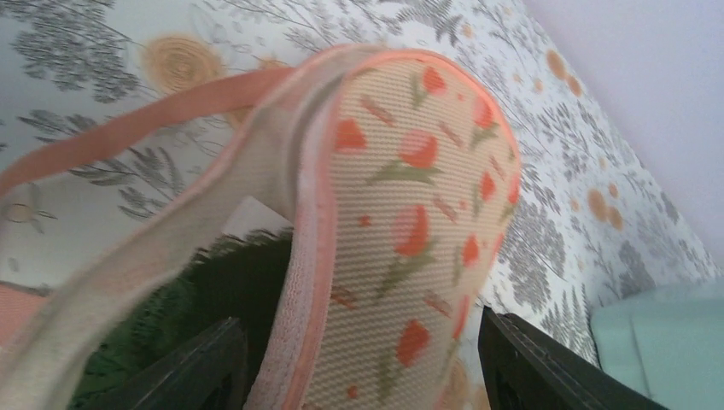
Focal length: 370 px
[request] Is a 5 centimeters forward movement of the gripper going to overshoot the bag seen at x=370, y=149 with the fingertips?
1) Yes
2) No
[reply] 2)
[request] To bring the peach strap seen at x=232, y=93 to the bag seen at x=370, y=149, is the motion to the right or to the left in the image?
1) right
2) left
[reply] 1)
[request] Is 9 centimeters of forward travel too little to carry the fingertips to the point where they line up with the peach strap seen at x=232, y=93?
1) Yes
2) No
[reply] 1)
